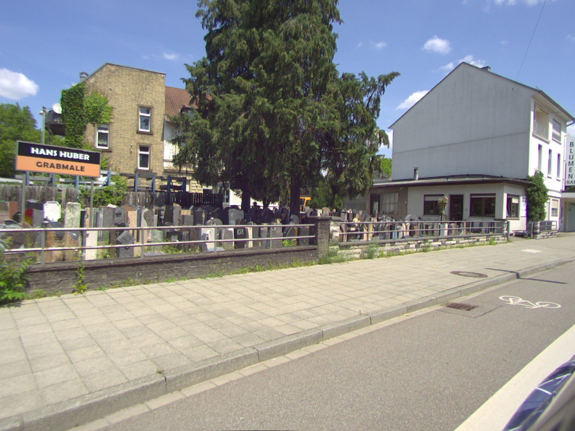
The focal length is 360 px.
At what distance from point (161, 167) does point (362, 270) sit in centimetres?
2499

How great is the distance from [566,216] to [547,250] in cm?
2331

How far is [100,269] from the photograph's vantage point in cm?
534

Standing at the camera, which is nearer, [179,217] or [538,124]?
[179,217]

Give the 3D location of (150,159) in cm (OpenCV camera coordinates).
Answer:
(-1149, -451, 2892)

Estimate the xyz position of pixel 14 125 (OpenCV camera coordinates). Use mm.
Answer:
(-56594, -17996, 69709)

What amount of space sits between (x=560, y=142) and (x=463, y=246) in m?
25.2

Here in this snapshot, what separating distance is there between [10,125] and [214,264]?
280 ft

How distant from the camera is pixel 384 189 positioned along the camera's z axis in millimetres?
31881

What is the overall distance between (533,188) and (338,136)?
1989cm

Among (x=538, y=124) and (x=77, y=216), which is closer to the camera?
(x=77, y=216)

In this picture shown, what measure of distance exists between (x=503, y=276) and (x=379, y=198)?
24159mm

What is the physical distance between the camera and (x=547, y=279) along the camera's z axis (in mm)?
8961

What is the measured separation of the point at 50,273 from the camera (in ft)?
16.0

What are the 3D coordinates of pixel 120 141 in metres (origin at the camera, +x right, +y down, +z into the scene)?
(-13.44, -5.72, 27.76)

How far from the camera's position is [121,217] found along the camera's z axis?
442 inches

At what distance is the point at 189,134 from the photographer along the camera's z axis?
17.3 meters

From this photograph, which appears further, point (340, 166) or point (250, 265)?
point (340, 166)

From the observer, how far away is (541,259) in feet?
39.7

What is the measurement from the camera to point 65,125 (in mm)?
25912

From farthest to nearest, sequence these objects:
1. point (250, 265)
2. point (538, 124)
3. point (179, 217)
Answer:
point (538, 124), point (179, 217), point (250, 265)

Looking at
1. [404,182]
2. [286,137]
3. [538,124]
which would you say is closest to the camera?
[286,137]

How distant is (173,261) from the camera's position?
6205mm
